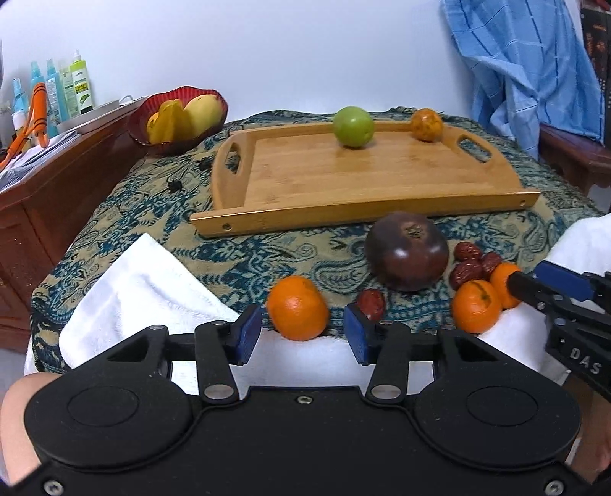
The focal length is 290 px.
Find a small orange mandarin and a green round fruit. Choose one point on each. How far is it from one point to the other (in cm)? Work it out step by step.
Small orange mandarin: pixel (297, 307), depth ≈ 15.7 cm
Green round fruit: pixel (353, 126), depth ≈ 35.9 cm
Offset across the image ≈ 20.3 cm
Depth offset = 35.9 − 15.7 = 20.2 cm
Total distance = √(offset across the image² + depth offset²) = √(20.3² + 20.2²) = 28.6 cm
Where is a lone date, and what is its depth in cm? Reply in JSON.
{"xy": [371, 302], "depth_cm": 18.7}
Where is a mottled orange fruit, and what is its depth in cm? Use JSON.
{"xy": [427, 124], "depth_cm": 38.5}
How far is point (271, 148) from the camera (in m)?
0.407
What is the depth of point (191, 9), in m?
0.527
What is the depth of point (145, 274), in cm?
21.6
